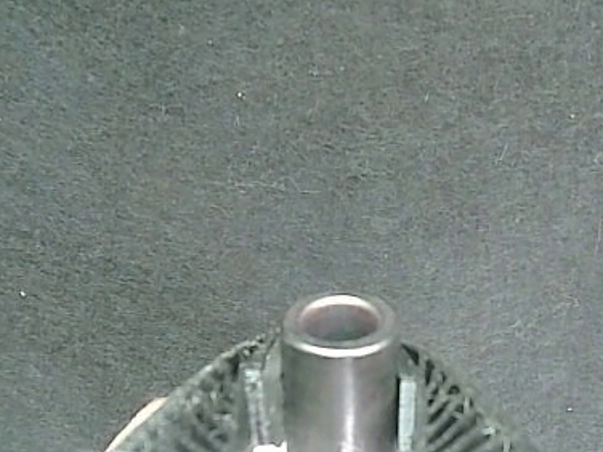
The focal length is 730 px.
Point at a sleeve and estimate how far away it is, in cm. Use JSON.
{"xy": [342, 419], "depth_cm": 11.9}
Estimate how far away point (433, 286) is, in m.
0.232
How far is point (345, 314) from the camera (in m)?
0.128
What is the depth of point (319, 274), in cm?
22.9
